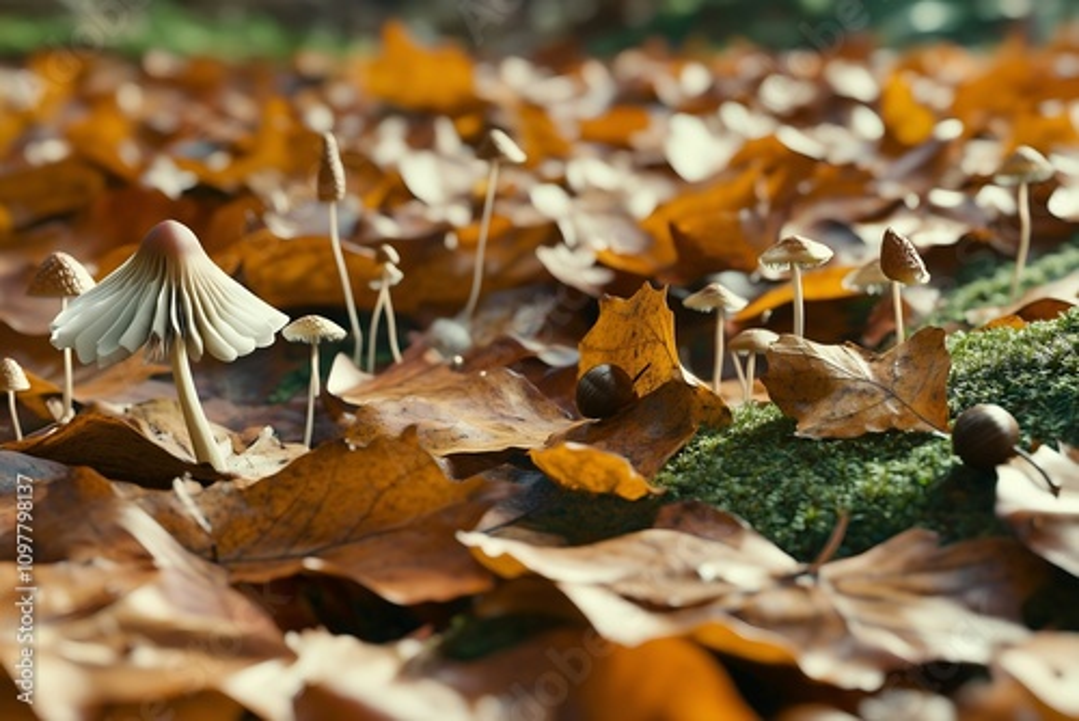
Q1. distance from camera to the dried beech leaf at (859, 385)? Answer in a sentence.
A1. Its depth is about 39.3 cm.

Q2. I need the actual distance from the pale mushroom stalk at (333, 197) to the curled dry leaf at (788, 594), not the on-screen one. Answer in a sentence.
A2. It comes to 18.9 cm.

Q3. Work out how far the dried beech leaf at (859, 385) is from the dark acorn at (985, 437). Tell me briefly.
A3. Roughly 4.2 cm.

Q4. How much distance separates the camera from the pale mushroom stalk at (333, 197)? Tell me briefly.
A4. 46.9 cm or so.

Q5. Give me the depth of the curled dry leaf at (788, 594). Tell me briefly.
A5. 33.1 cm.

